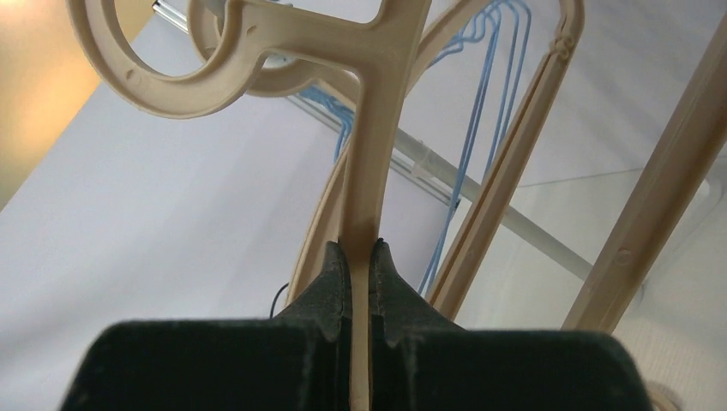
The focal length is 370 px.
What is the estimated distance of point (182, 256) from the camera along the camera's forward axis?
2.978 ft

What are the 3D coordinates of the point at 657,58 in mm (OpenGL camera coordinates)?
(327, 165, -411)

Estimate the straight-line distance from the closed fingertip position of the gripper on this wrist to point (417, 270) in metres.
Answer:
0.98

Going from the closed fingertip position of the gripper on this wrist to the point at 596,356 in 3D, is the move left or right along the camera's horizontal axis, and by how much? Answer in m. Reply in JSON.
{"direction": "right", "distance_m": 0.022}

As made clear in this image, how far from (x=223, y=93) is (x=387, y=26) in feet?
0.21

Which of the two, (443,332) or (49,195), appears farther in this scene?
(49,195)

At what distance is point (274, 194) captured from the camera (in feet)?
3.22

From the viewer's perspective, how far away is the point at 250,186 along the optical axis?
0.96 meters

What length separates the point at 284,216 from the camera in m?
0.99

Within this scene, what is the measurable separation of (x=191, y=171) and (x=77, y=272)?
1.114ft

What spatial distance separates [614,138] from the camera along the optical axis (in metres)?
0.56

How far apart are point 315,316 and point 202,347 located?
0.150 ft

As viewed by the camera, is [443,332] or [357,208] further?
[357,208]

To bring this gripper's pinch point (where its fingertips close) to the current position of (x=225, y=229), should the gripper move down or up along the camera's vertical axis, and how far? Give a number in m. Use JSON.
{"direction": "down", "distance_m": 0.043}

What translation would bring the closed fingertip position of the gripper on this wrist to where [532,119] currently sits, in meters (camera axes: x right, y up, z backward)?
(0.105, 0.071, -0.080)

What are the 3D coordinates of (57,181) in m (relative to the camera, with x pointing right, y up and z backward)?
(-0.709, 0.054, -0.836)

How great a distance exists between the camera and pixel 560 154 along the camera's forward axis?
664 mm

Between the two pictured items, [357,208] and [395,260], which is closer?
[357,208]

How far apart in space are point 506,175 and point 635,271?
10.0cm

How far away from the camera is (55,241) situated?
2.726ft

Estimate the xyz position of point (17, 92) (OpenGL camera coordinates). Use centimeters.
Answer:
(-77.3, 25.2, -81.1)

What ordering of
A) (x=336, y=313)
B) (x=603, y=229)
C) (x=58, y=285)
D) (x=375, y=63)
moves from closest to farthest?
(x=336, y=313) → (x=375, y=63) → (x=603, y=229) → (x=58, y=285)

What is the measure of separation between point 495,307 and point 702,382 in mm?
339

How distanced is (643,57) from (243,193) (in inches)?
33.27

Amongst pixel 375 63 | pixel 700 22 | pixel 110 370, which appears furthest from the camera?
pixel 700 22

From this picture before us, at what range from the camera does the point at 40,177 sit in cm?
82.8

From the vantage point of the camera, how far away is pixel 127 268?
2.856 ft
